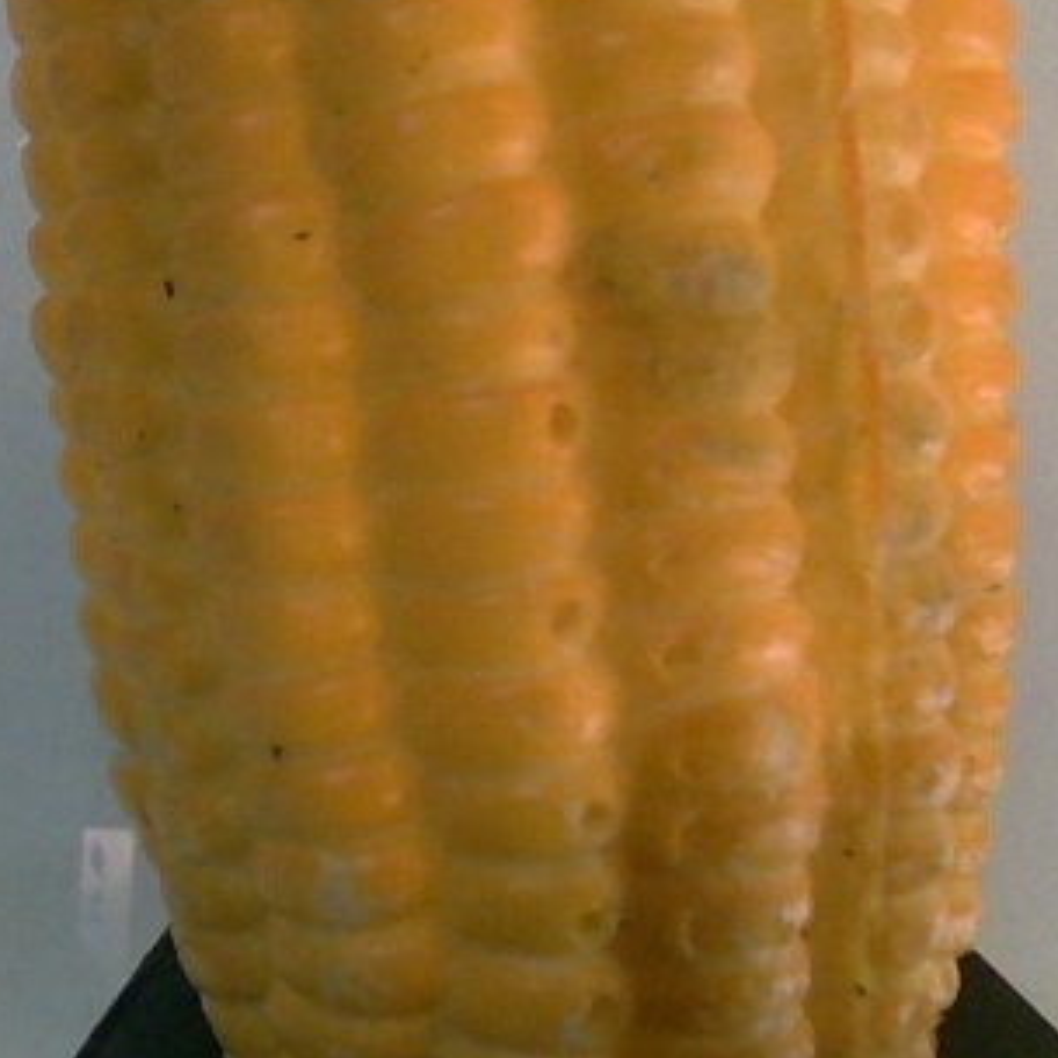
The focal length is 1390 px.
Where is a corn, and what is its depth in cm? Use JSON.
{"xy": [513, 26], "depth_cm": 5.6}
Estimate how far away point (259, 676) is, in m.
0.060
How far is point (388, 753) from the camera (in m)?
0.059
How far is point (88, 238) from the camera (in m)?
0.062
